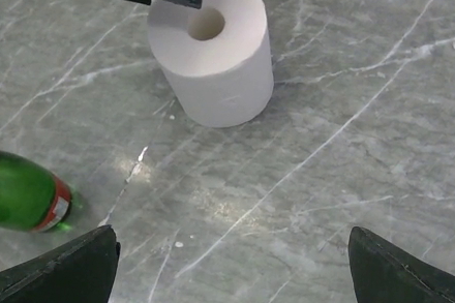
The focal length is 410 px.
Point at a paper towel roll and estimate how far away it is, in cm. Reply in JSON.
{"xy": [211, 50], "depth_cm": 34.9}
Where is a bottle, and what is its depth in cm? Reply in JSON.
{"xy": [0, 188], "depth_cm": 34.0}
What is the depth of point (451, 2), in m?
0.45
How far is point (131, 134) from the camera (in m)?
0.45
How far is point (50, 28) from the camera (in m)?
0.51
